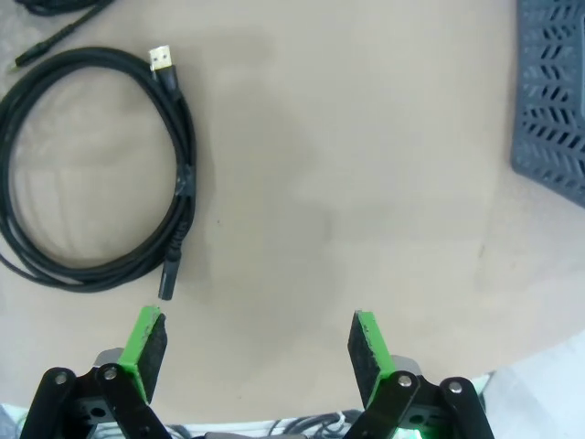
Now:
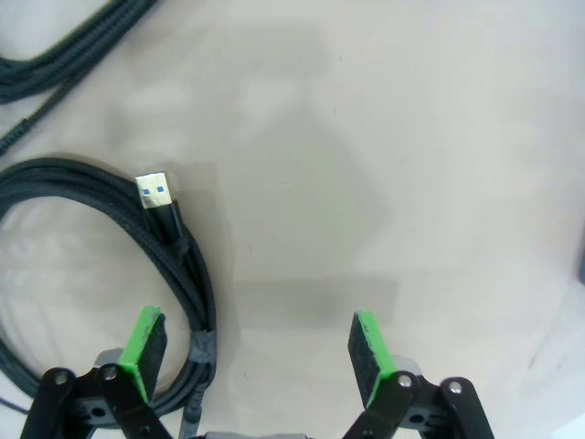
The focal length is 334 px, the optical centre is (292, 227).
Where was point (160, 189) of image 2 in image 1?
[164, 57]
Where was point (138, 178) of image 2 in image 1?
[150, 51]
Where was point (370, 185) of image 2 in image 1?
[306, 61]
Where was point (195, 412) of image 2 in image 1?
[175, 253]
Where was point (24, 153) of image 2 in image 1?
[65, 49]
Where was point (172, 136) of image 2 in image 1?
[174, 31]
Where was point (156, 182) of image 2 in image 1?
[163, 52]
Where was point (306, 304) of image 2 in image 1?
[265, 150]
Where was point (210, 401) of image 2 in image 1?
[189, 252]
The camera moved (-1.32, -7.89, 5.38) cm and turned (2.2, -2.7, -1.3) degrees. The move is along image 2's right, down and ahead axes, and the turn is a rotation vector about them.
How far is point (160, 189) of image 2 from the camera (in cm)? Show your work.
In image 1: (164, 57)
Lens distortion: too large to triangulate
Depth by eye ≈ 11.8 cm
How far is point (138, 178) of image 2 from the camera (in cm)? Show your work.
In image 1: (150, 51)
Lens distortion: too large to triangulate
Depth by eye ≈ 11.7 cm
